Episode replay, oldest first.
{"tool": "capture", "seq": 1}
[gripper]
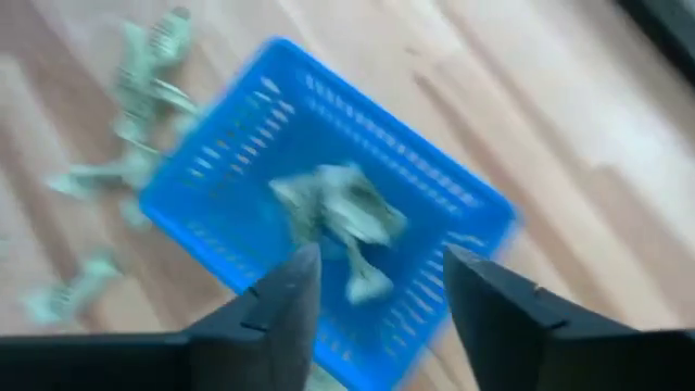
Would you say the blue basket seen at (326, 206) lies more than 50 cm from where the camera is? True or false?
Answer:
false
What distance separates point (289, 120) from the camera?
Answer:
22.3 cm
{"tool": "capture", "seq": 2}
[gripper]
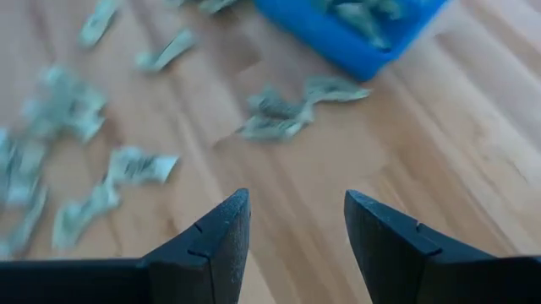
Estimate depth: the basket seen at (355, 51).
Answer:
21.0 cm
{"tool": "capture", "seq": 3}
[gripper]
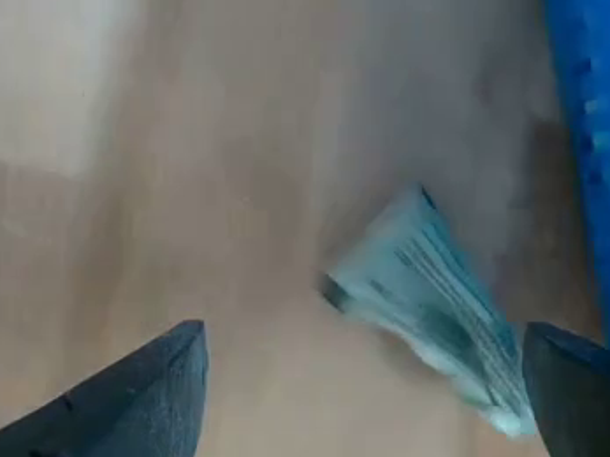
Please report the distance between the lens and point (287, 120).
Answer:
11.8 cm
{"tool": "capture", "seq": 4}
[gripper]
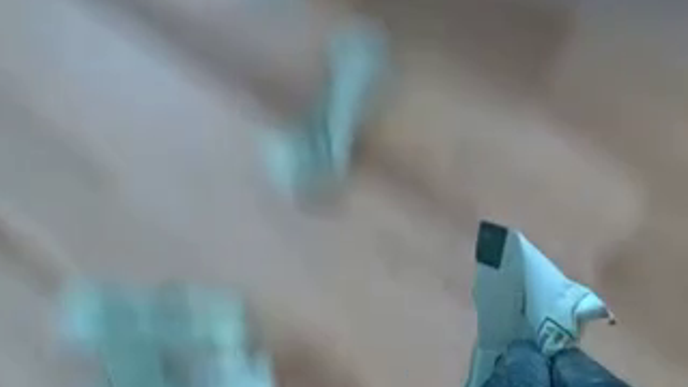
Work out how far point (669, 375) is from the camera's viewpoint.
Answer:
18.4 cm
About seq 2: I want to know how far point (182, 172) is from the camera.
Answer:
23.0 cm
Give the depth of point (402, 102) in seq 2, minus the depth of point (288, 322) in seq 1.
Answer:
15.6 cm
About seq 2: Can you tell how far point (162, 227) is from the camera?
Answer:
21.8 cm
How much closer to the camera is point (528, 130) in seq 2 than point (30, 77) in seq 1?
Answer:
3.7 cm
